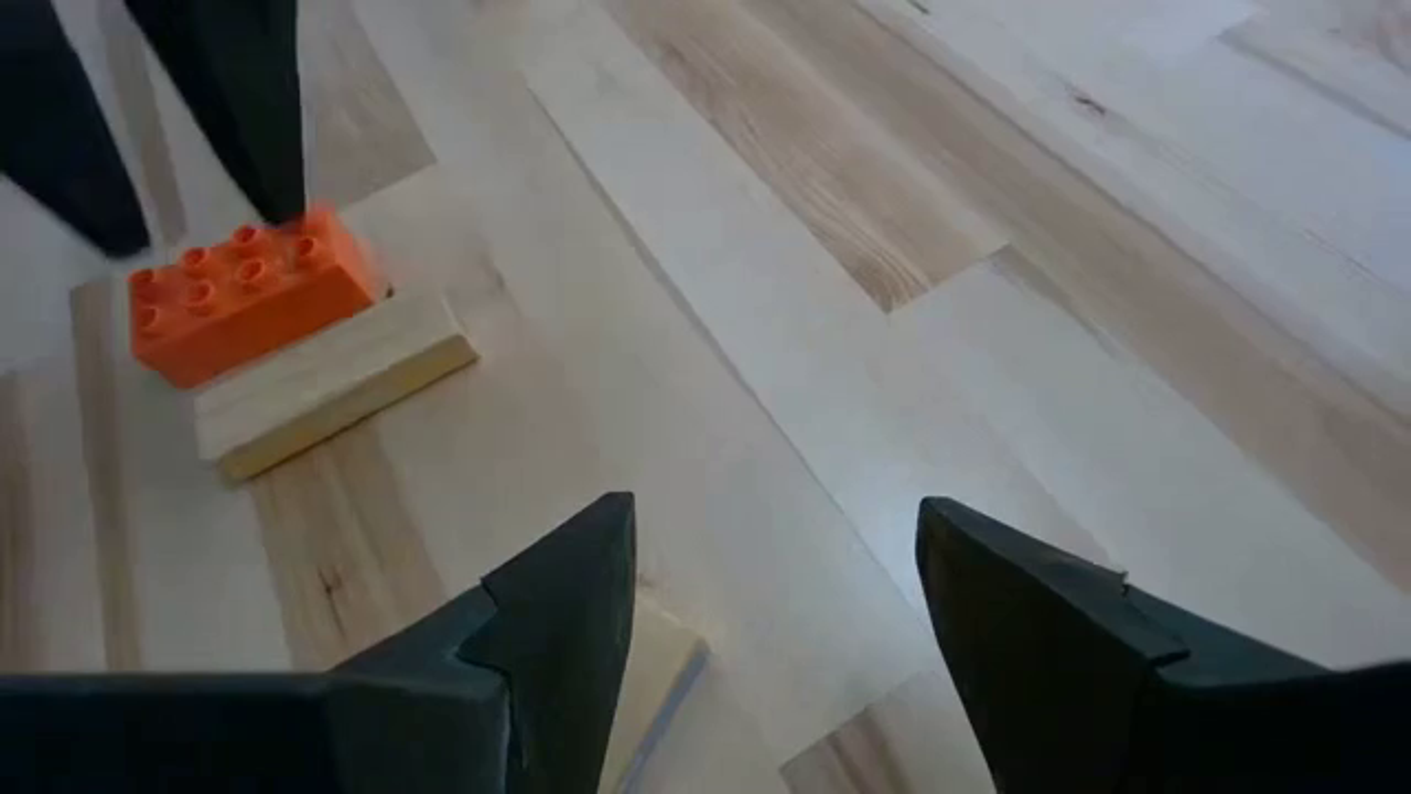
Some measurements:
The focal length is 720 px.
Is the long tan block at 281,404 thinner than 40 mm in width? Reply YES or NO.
YES
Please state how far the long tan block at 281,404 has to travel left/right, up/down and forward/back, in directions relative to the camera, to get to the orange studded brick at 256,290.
left by 16 mm / up by 33 mm / forward by 14 mm
